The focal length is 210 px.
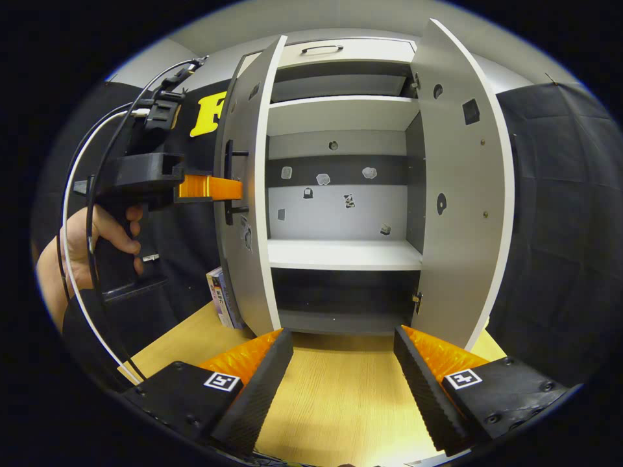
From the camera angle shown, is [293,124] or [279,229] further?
[279,229]

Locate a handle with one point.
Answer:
[320, 49]

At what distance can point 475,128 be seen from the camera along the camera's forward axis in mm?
166

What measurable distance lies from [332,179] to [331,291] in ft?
1.491

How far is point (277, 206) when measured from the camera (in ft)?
2.457

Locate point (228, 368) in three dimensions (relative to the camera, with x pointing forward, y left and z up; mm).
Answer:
(84, 50, -82)

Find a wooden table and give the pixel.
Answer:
(340,401)

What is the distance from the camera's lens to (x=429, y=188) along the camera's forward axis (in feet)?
1.210

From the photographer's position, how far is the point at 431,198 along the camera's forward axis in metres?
0.363

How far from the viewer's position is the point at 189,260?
0.985m

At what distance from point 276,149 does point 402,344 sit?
76.9 centimetres

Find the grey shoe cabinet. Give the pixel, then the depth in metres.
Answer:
(343, 253), 0.541 metres

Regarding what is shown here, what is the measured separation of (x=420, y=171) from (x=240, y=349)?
56.0cm

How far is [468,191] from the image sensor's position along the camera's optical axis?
213 mm

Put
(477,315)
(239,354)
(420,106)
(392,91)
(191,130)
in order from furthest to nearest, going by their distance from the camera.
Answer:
(191,130), (392,91), (420,106), (477,315), (239,354)

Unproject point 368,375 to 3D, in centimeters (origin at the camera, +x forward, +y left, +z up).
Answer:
(40.7, -13.3, -42.3)

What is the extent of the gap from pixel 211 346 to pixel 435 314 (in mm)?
660

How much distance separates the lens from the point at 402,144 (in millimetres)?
608

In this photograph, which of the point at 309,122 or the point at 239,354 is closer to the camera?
the point at 239,354

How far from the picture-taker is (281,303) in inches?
26.16
